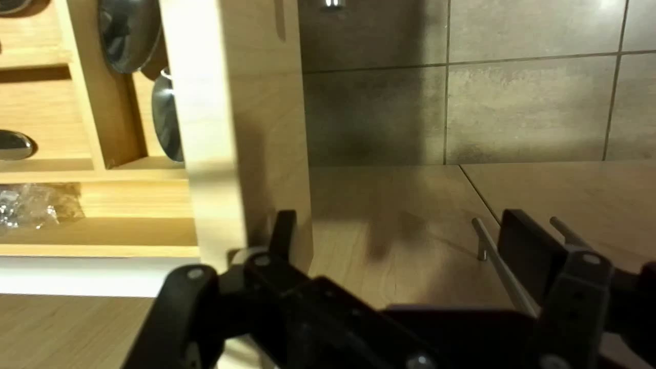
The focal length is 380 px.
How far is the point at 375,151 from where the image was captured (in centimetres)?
92.6

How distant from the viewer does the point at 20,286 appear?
0.21m

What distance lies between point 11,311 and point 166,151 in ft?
1.06

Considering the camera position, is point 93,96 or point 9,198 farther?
point 9,198

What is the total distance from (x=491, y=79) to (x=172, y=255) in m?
0.83

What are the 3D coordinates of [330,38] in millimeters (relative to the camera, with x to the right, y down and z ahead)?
(-1, -338, 865)

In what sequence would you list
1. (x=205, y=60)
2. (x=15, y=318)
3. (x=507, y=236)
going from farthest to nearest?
(x=15, y=318), (x=507, y=236), (x=205, y=60)

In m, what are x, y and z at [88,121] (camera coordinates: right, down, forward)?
(-0.122, -0.032, 0.190)

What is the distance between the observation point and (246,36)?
138mm

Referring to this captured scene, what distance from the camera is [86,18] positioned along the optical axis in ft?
0.60

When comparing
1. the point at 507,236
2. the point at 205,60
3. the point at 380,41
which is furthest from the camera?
the point at 380,41

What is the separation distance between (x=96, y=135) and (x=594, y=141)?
0.97 meters

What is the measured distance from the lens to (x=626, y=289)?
11.1cm

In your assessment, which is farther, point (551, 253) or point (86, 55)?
point (86, 55)

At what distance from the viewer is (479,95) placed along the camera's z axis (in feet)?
2.80

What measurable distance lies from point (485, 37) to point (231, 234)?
848 millimetres

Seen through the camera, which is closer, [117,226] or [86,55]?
[86,55]

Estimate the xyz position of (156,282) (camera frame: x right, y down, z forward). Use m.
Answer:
(-0.091, 0.051, 0.196)

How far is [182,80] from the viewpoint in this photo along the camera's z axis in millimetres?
123

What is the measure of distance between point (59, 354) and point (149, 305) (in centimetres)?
7.7

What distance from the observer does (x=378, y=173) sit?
0.77 metres

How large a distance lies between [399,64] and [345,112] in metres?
0.16

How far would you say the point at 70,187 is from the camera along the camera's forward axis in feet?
0.77
